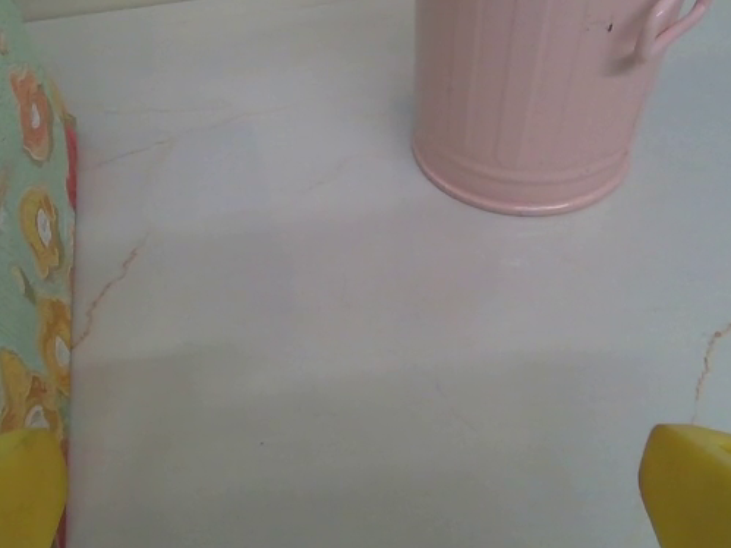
Does the surface at (384, 68) lie beyond 500 mm of the camera? (yes/no)

No

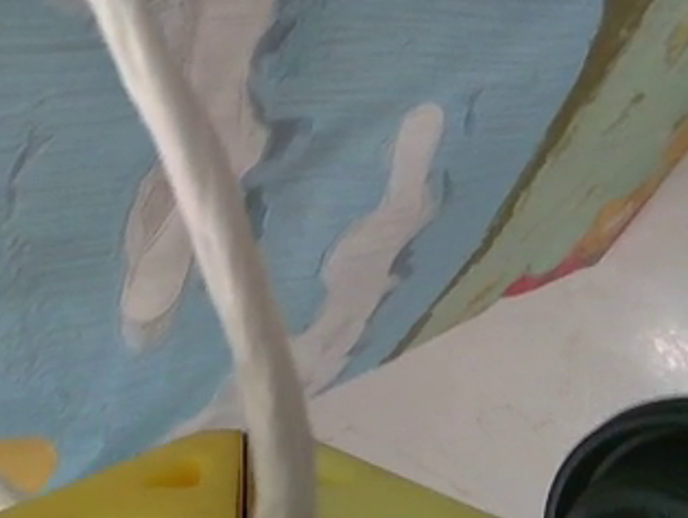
Does the surface at (143, 309) lie beyond 60 mm of the camera? (yes/no)

Yes

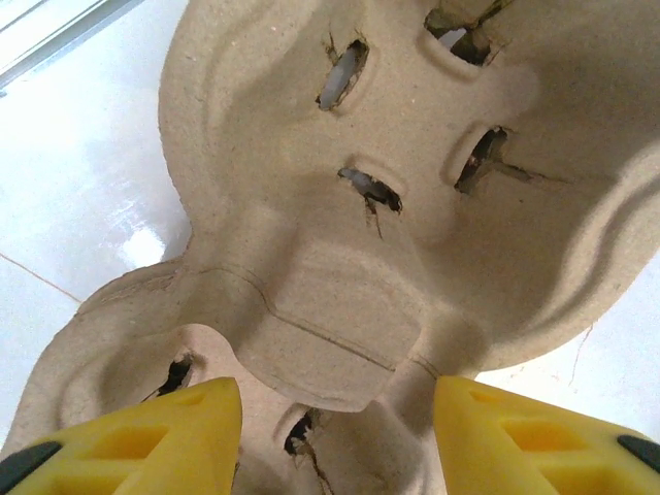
Does the surface at (630, 439) lie beyond 100 mm of the camera? (yes/no)

No

